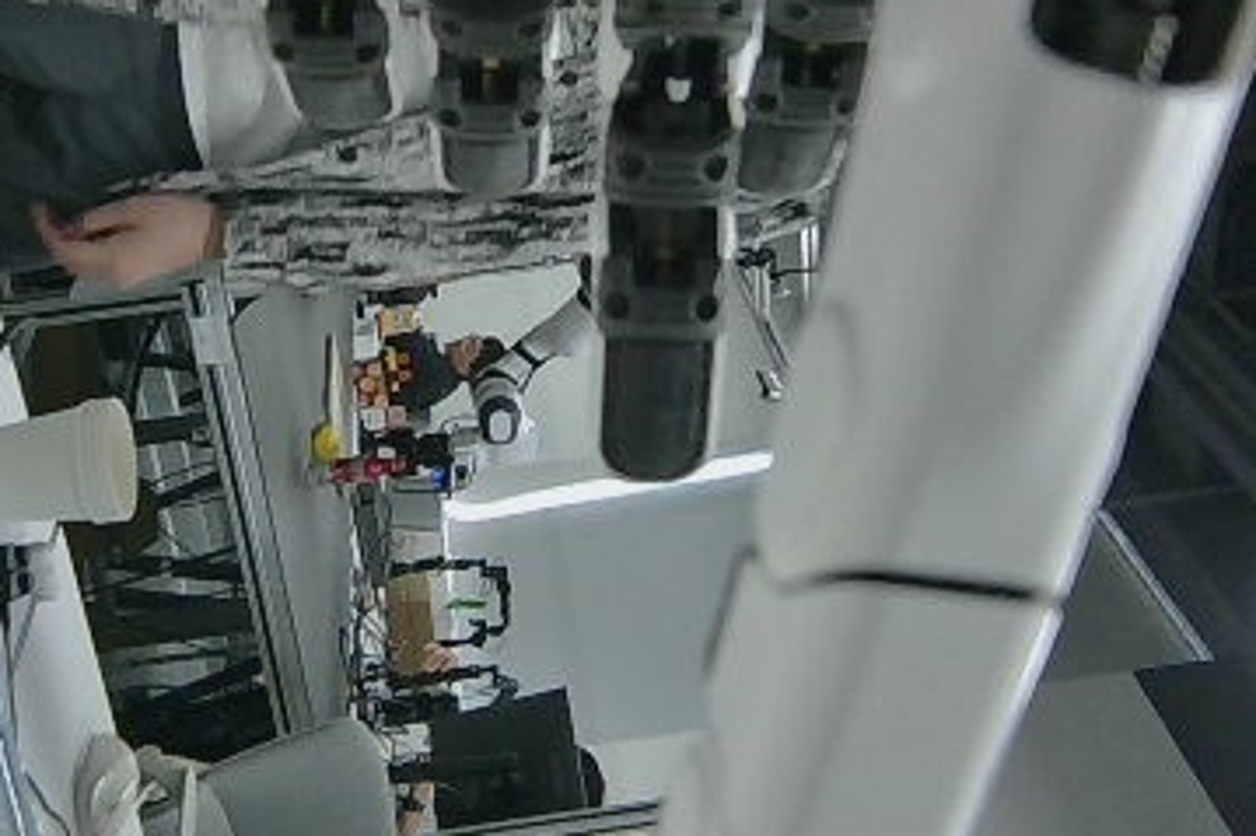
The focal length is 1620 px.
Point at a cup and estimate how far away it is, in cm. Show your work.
Position in the image: (64, 466)
Endpoints: (59, 414), (59, 519)
Apparent size = 519 - 414 = 105 px
Physical size ≈ 6.8 cm
Distance from the camera = focal length * physical size / apparent size = 1620 * 6.8 / 105 = 104.9 cm
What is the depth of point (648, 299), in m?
0.213
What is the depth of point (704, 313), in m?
0.214
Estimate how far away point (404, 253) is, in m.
1.365
